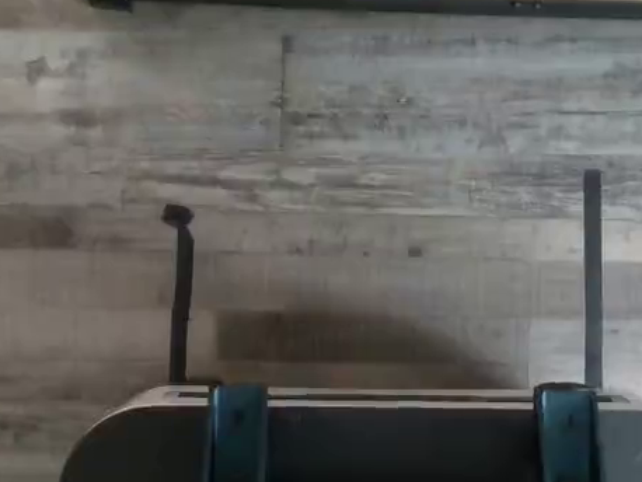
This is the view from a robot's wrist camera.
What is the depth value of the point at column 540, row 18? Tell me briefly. It's roughly 95.5 centimeters from the lens.
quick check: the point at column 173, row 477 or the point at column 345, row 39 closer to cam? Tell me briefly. Closer: the point at column 173, row 477
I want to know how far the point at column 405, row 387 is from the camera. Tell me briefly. Approximately 94.9 centimeters.
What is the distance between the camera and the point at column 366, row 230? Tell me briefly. About 95.3 centimeters.
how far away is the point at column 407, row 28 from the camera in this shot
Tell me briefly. 95.9 centimeters.
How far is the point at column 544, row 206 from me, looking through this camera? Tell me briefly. 94.9 centimeters from the camera.
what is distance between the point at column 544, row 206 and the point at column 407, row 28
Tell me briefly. Somewhere around 25.3 centimeters.
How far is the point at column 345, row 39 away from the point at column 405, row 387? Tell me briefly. Roughly 39.8 centimeters.
